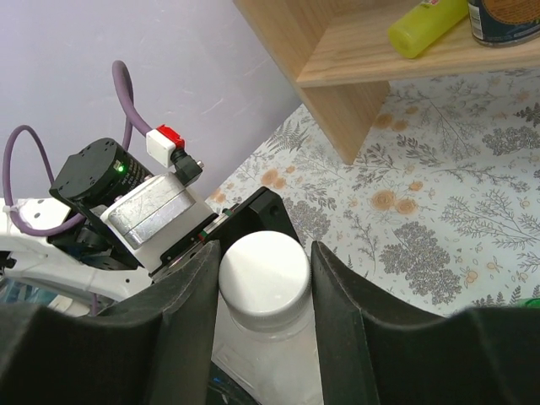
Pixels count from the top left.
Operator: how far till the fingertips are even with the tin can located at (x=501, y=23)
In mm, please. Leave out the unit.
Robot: 231
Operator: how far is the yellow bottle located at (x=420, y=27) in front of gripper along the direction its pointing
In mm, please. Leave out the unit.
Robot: 286
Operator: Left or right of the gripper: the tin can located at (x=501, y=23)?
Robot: right
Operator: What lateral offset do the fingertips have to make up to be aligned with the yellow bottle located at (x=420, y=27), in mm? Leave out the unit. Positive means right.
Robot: 158
